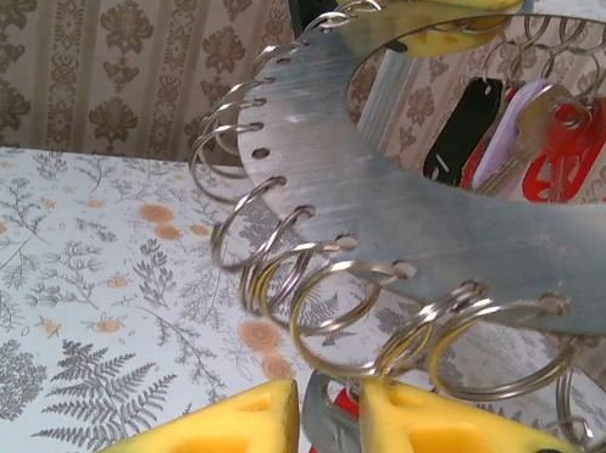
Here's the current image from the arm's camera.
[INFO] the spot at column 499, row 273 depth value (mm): 71
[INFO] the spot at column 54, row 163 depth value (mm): 596
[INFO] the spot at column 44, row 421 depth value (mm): 318
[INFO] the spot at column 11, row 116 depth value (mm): 654
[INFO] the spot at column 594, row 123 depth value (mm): 142
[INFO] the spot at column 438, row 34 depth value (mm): 157
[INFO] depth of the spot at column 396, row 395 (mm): 81
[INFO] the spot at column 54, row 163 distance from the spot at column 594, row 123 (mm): 605
